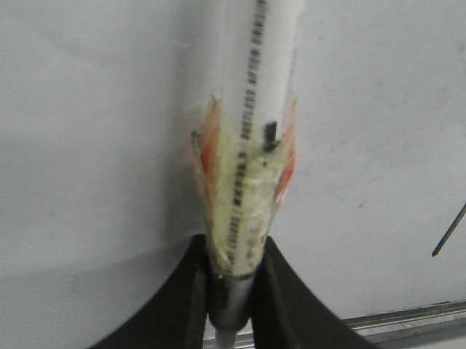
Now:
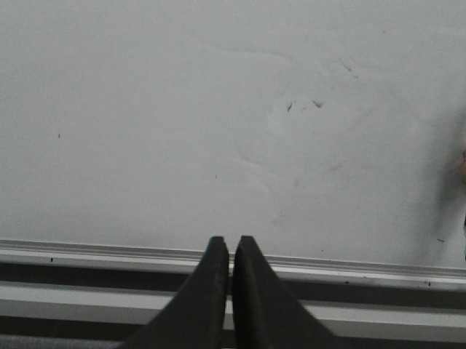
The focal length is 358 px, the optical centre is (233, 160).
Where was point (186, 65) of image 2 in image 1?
out of view
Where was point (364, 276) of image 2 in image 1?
out of view
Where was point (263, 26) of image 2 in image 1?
out of view
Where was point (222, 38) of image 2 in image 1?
out of view
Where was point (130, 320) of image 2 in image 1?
out of view
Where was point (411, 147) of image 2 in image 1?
[37, 121]
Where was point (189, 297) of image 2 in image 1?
on the gripper
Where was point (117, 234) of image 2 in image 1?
out of view
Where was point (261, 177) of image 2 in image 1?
out of view
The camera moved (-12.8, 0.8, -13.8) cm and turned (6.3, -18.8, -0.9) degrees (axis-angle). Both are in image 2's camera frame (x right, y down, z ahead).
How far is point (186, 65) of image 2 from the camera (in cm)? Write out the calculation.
In image 1: out of view, so can't triangulate
Depth by eye ≈ 20.9 cm
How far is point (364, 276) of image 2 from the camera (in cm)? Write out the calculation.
In image 1: out of view, so can't triangulate
Depth by eye ≈ 27.4 cm
